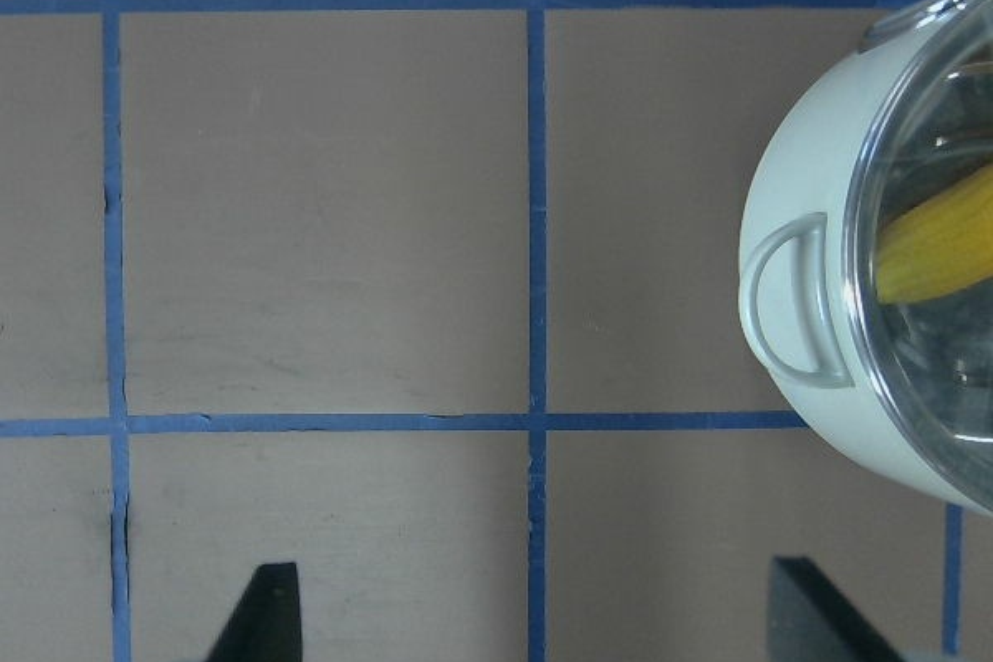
Fingertips to the corn at (935, 250): how far (cm)? Reply in plain English. Estimated at 28.6 cm.
Fingertips to the pot at (873, 182): how far (cm)? Reply in plain English. Estimated at 22.6 cm.
